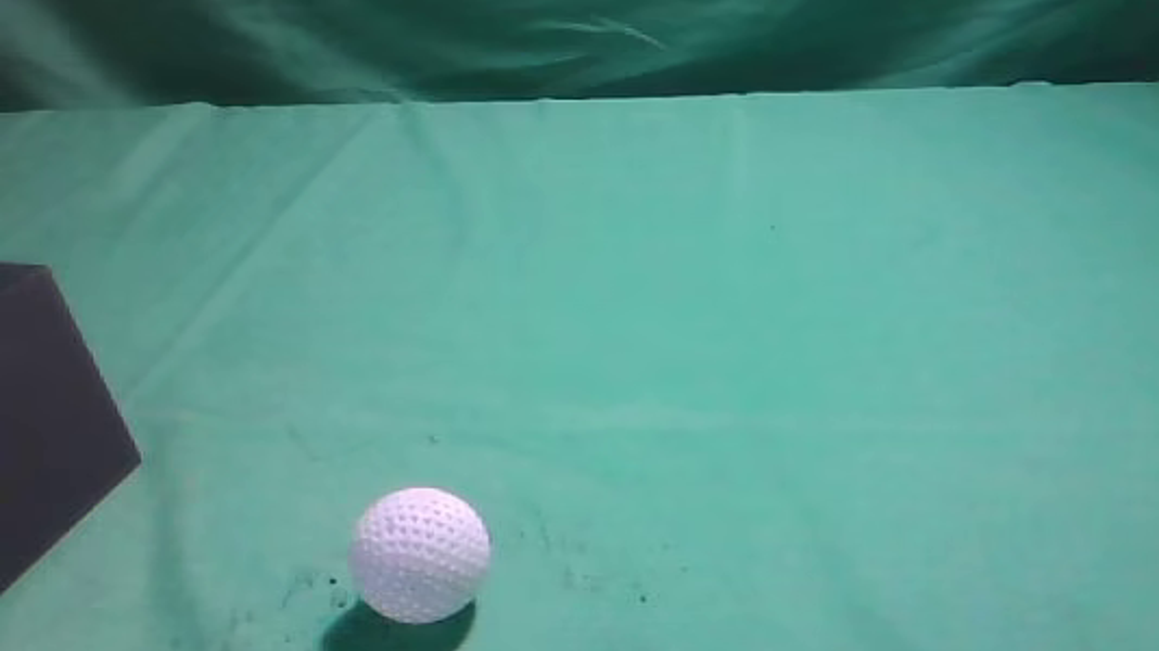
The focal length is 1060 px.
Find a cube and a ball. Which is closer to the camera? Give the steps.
Cube: pixel (55, 437), depth ≈ 35.3 cm
Ball: pixel (419, 556), depth ≈ 29.5 cm
Depths: 29.5 < 35.3
Closer to the camera: ball
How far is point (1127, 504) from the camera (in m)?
0.337
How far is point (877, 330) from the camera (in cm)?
42.8
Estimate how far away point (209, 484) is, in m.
0.378
